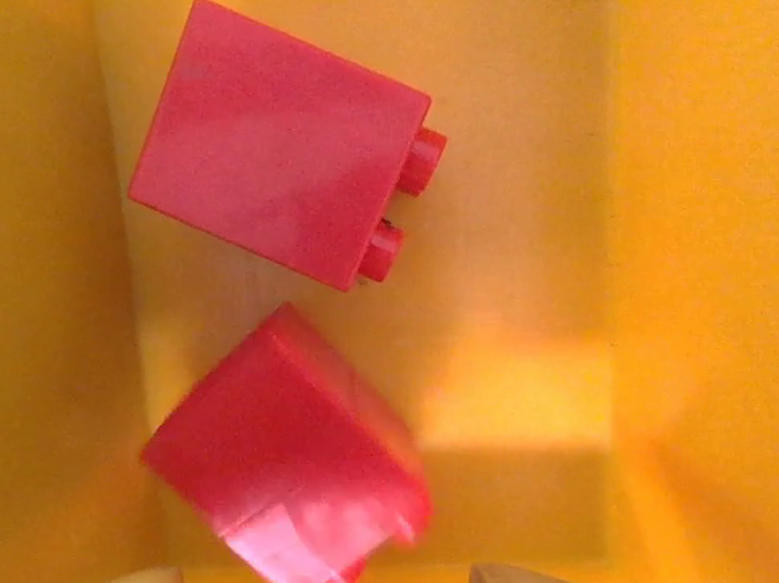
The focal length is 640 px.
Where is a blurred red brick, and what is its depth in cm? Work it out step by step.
Position in the image: (286, 475)
Opposite edges: (208, 373), (376, 549)
Span in the image = √((376 − 208)² + (549 − 373)²) = 243 px
Physical span ≈ 4.0 cm
Distance = focal length × physical span ÷ span in the image = 640 × 4.0 ÷ 243 = 10.5 cm
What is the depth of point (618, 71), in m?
0.11
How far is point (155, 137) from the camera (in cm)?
9.3
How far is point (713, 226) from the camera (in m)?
0.09
